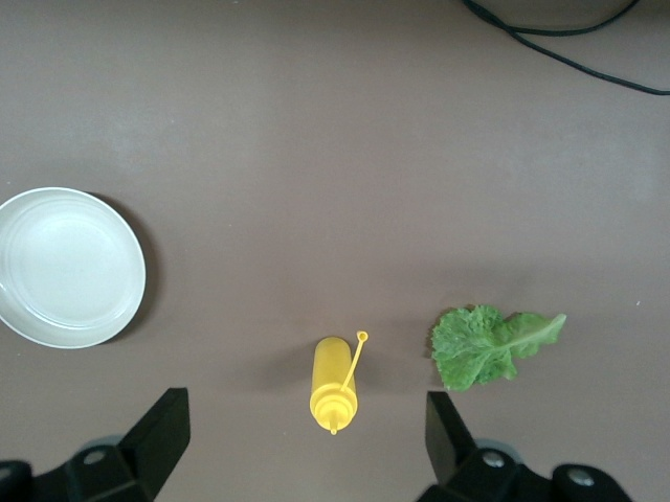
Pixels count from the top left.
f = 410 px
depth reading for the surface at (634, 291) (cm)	55
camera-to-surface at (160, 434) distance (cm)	13
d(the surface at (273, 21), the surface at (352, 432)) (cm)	54
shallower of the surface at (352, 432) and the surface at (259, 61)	surface at (259, 61)
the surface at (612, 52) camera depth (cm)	50
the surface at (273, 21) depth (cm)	48
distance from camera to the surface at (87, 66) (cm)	48
